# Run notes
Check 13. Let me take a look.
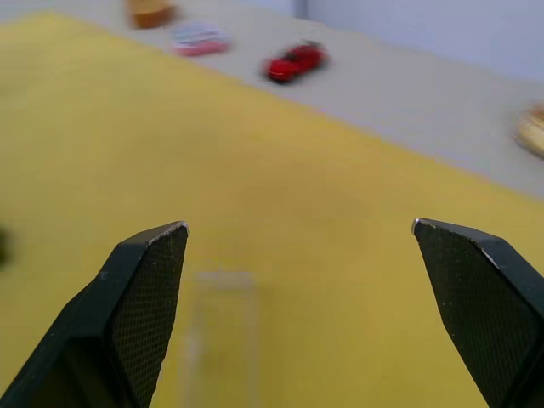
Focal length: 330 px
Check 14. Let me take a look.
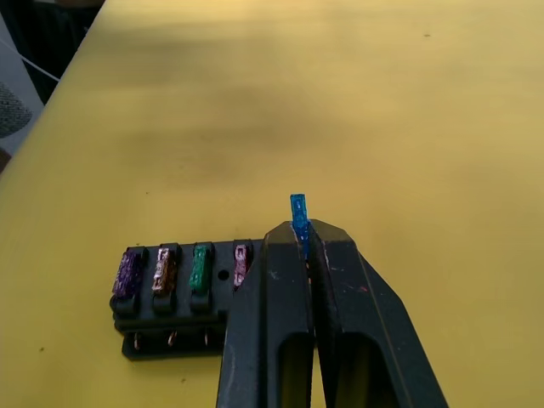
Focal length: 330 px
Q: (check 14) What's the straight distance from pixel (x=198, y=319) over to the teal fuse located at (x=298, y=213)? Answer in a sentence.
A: In the real scene, pixel (x=198, y=319) and the teal fuse located at (x=298, y=213) are separated by 6.9 cm, point to point.
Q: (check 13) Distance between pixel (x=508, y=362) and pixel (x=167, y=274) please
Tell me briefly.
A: The 3D distance between pixel (x=508, y=362) and pixel (x=167, y=274) comes to 7.5 cm.
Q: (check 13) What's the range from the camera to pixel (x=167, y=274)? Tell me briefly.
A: The distance between the lens and pixel (x=167, y=274) is 8.4 cm.
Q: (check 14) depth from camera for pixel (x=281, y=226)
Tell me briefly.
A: In camera coordinates, pixel (x=281, y=226) has a depth of 8.9 cm.
